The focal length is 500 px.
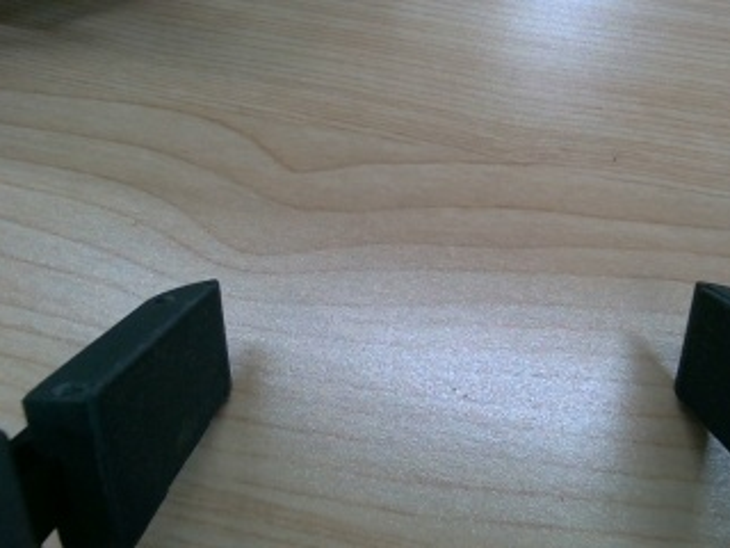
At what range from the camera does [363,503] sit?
0.115m

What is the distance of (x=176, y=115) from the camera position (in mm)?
176

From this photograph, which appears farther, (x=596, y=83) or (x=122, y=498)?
(x=596, y=83)

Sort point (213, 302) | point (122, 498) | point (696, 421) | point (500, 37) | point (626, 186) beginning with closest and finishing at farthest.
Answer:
point (122, 498), point (213, 302), point (696, 421), point (626, 186), point (500, 37)

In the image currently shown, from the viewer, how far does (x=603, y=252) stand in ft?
0.458

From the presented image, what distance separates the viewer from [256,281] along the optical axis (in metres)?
0.144

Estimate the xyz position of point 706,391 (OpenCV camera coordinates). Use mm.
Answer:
(63, 22, 86)

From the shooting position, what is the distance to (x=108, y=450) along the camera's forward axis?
2.61 inches

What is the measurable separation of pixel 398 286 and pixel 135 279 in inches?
2.95

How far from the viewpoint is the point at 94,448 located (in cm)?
6.5

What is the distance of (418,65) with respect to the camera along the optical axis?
18.1 cm

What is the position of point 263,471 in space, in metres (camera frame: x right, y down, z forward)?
(-0.024, 0.047, 0.121)

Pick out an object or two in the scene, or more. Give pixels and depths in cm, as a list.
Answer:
- wooden table [450, 172]: 15.7 cm

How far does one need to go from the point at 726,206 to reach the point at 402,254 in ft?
0.333

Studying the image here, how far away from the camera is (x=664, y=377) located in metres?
0.122

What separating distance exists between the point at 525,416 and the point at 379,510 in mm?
42

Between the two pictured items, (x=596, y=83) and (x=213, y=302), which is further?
(x=596, y=83)
